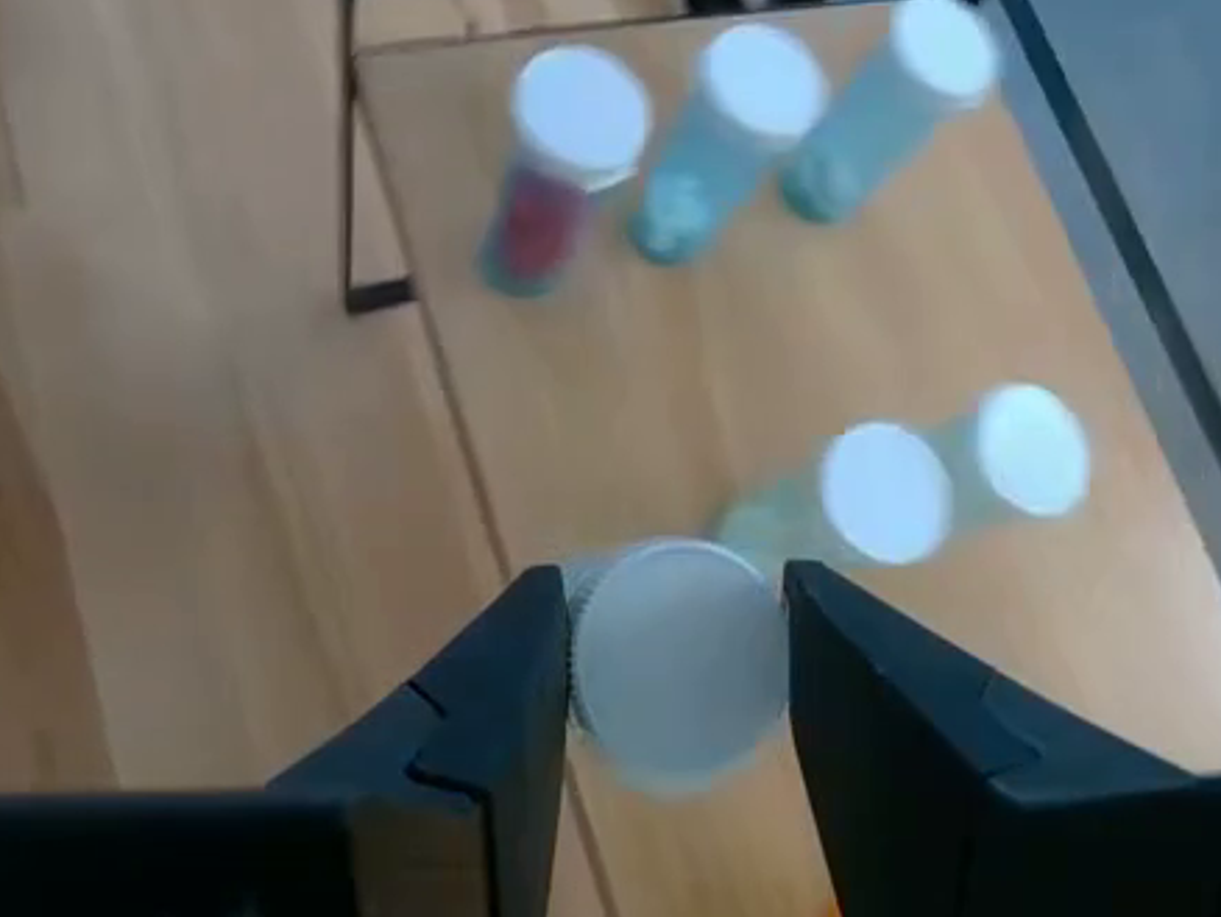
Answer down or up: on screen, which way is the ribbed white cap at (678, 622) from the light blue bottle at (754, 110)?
Down.
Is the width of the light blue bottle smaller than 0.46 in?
No.
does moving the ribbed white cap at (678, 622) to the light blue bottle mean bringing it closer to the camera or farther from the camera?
Farther.
